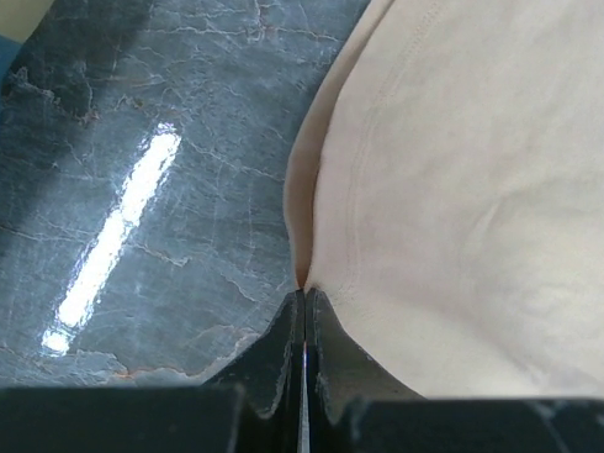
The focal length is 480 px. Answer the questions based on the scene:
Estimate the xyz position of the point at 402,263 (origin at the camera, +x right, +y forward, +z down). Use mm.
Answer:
(53, 254, 20)

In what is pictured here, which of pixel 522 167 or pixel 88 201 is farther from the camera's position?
pixel 522 167

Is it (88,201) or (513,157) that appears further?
(513,157)

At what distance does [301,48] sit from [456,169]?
100 millimetres

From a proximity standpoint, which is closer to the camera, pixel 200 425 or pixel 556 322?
pixel 200 425

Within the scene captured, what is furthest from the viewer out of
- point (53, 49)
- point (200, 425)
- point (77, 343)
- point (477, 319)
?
point (477, 319)

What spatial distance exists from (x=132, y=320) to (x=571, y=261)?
9.53 inches

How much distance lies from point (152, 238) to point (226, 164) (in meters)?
0.051

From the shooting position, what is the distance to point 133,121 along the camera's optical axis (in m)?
0.229

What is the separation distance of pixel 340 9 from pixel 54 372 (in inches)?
8.99

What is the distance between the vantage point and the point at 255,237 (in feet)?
0.805

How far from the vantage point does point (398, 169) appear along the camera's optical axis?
0.248 meters

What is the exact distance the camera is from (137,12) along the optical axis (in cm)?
22.3

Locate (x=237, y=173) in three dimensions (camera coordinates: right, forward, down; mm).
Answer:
(-32, 240, -26)

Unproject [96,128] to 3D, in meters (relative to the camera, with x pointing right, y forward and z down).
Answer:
(-0.096, 0.228, -0.045)

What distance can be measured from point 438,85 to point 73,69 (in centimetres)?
17.5

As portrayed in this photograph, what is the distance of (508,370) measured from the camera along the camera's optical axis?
10.74 inches

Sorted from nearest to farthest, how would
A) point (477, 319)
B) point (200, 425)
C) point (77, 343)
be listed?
1. point (200, 425)
2. point (77, 343)
3. point (477, 319)

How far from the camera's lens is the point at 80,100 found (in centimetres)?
22.5

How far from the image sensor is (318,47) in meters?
0.236

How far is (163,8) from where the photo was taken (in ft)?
0.734

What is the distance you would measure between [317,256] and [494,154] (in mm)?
109

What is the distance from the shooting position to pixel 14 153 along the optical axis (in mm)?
224
